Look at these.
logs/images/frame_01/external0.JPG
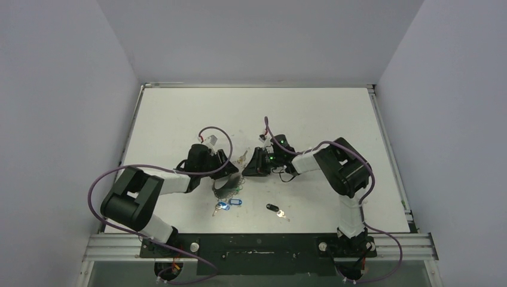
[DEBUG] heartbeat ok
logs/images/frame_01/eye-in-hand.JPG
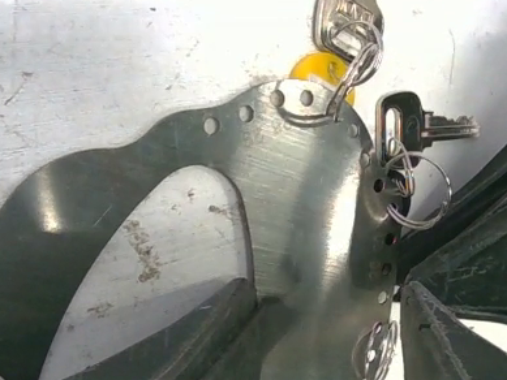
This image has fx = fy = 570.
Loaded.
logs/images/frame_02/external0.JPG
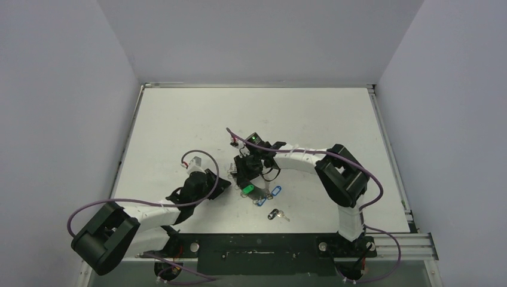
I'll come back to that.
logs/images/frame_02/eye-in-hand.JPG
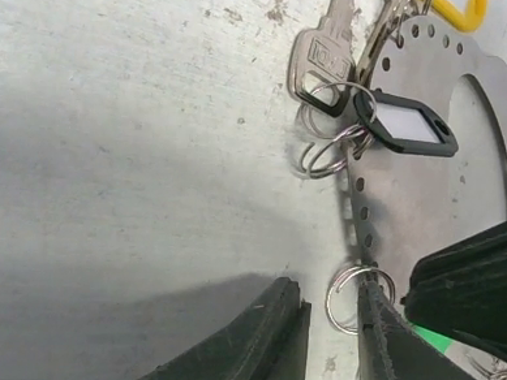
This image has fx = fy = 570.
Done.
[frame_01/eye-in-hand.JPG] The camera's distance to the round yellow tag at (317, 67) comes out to 15.6 centimeters.
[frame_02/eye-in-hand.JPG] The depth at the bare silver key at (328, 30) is 16.0 centimeters.
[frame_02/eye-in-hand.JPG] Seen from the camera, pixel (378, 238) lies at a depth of 18.2 centimeters.
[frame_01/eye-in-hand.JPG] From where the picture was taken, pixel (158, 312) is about 14.1 centimeters away.
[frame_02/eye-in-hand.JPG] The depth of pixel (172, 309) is 14.1 centimeters.
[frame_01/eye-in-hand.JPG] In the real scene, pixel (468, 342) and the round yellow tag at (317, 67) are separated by 9.0 centimeters, point to point.
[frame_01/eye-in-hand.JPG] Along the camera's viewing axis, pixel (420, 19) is 17.6 centimeters out.
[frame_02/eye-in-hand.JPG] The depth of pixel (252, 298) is 15.6 centimeters.
